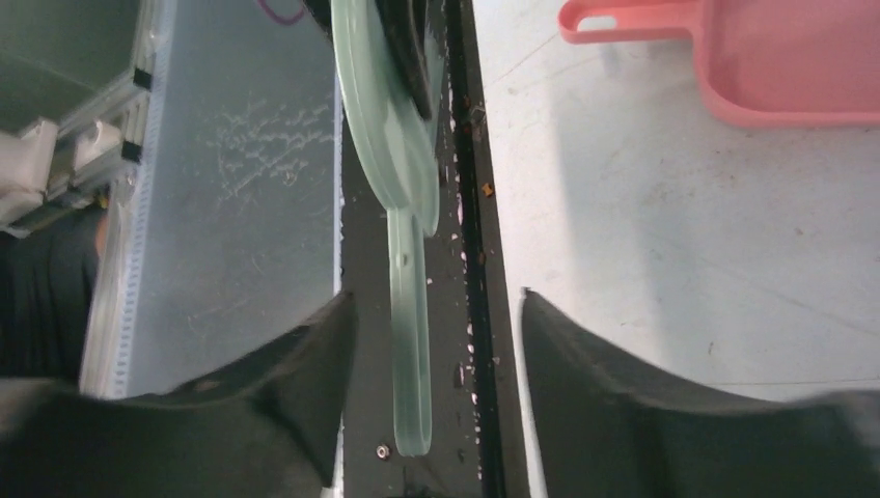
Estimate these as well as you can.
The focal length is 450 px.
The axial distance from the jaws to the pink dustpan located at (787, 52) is 165 mm.
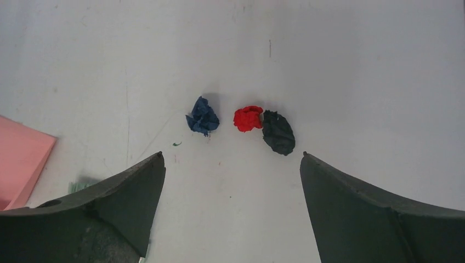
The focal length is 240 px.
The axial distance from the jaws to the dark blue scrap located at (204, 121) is 108 mm.
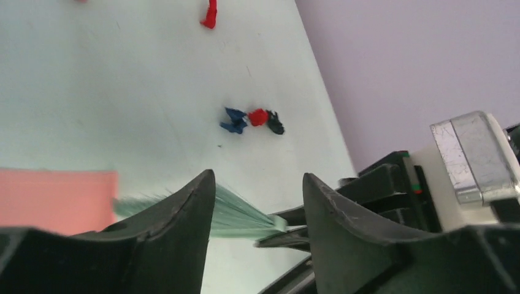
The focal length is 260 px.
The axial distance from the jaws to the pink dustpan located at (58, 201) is 62 mm.
